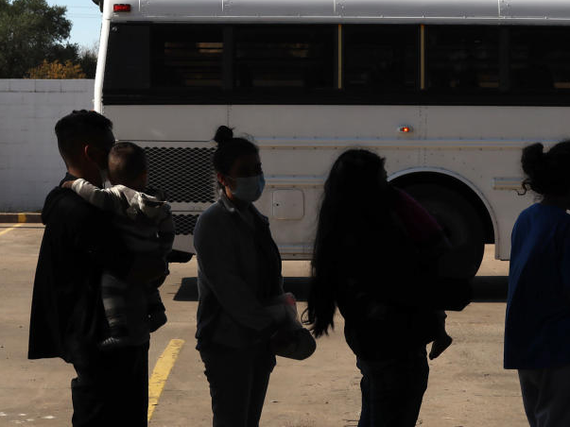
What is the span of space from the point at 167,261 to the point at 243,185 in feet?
1.47

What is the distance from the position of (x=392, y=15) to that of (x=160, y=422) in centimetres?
608

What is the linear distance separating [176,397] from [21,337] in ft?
8.45

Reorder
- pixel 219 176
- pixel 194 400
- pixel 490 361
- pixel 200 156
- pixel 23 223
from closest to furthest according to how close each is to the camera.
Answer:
1. pixel 219 176
2. pixel 194 400
3. pixel 490 361
4. pixel 200 156
5. pixel 23 223

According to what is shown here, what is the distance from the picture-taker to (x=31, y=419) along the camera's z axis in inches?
262

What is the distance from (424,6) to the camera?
453 inches

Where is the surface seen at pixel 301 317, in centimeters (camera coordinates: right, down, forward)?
(15, 95, 1063)

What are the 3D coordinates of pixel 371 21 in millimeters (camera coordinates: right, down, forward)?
(854, -1910, 11466)

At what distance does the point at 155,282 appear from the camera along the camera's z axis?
4.65 m

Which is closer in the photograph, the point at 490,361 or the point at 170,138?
the point at 490,361

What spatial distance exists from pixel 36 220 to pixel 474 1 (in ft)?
35.2

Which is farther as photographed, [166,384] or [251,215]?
[166,384]

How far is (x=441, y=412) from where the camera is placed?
686 cm

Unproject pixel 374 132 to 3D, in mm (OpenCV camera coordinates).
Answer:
(889, -801, 11485)

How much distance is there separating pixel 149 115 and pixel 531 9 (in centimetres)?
393

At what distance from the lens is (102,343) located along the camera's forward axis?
4444 millimetres

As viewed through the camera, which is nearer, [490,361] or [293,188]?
[490,361]

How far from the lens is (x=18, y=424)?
6546 millimetres

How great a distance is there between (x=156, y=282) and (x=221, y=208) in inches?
15.6

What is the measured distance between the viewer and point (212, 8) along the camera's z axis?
11.4 meters

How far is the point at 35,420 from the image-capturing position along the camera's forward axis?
664 centimetres

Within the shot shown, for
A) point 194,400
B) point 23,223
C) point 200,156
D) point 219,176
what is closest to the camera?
point 219,176

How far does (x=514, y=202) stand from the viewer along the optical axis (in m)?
11.6
